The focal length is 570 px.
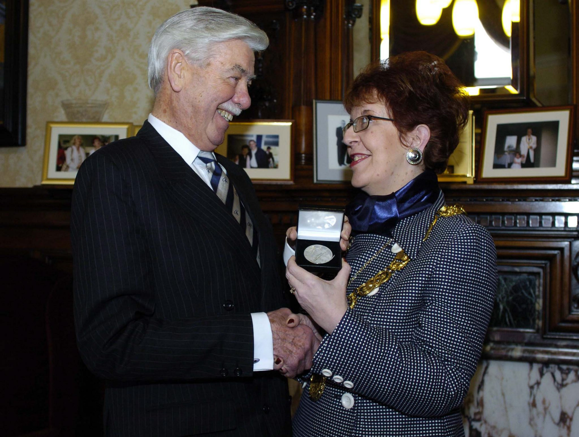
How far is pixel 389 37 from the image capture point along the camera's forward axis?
2.98 metres

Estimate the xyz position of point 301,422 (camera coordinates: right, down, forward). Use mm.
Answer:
(35, 609, 1700)

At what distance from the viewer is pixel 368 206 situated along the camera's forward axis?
1754mm

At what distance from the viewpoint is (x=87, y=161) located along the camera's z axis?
150 centimetres

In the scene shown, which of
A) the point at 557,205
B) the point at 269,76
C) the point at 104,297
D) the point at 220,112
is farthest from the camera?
the point at 269,76

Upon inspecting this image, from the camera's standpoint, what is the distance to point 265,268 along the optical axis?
1716mm

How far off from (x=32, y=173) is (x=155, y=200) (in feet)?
7.78

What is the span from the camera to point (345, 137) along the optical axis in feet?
6.01

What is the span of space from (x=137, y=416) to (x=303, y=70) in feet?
6.67

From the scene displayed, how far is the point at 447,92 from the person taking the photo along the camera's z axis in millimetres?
1783

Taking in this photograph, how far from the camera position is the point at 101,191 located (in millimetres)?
1423

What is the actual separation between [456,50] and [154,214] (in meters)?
2.03

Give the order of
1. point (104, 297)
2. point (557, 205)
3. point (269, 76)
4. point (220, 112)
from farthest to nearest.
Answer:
point (269, 76), point (557, 205), point (220, 112), point (104, 297)

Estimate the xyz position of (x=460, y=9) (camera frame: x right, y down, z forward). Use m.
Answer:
(0.88, -1.07, 2.92)

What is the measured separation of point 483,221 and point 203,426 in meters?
1.72

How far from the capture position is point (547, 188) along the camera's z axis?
2.50 meters

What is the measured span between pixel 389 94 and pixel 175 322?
93cm

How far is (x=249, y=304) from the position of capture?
1.62 metres

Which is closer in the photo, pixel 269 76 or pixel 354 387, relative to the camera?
pixel 354 387

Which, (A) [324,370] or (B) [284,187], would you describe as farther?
(B) [284,187]

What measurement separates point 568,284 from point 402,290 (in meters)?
1.41

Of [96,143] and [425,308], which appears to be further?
[96,143]

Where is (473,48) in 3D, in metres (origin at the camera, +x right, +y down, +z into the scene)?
(0.92, -0.85, 2.85)
